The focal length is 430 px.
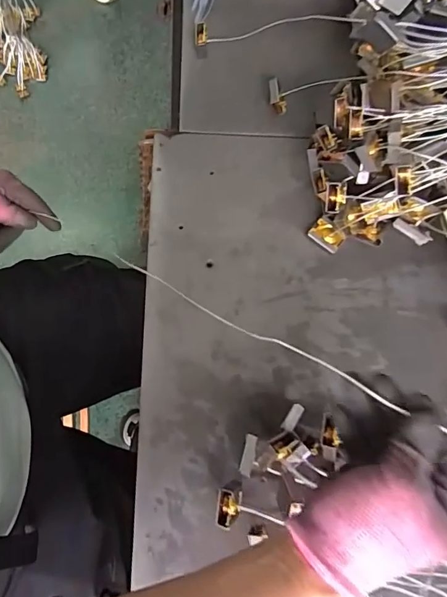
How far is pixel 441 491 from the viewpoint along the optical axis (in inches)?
12.95

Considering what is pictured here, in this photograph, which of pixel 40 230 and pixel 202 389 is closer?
pixel 202 389

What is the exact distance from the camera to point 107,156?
129.1cm

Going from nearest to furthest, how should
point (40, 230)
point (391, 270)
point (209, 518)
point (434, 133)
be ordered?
1. point (209, 518)
2. point (434, 133)
3. point (391, 270)
4. point (40, 230)

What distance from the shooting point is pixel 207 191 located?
536 mm

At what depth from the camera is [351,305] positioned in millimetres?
542

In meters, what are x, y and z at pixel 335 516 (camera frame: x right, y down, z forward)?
(0.062, 0.132, 0.320)

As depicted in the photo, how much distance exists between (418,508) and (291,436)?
0.154 metres

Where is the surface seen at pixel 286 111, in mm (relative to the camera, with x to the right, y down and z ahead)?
(76, -252, 568)

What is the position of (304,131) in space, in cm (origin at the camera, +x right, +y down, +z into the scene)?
(9.6, -22.0, 56.4)

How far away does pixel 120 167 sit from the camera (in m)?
1.295

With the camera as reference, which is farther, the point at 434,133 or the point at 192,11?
the point at 192,11

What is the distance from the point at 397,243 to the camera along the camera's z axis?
57.0 centimetres

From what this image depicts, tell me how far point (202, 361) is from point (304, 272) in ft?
0.526

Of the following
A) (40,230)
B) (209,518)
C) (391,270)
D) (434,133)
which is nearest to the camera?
(209,518)

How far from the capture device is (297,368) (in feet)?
1.682

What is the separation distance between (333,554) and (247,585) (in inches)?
2.31

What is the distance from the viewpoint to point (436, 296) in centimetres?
56.2

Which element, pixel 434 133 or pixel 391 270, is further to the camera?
pixel 391 270

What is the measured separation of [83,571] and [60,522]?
52 mm

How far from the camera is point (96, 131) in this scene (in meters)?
1.307

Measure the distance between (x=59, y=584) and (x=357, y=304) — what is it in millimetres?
431

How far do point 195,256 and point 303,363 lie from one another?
16.5 centimetres
